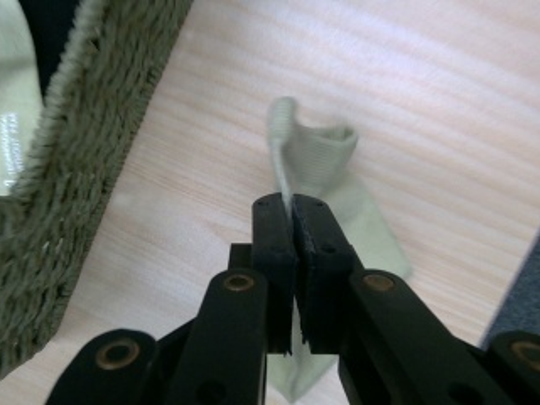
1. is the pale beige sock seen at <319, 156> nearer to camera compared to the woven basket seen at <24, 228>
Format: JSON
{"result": false}
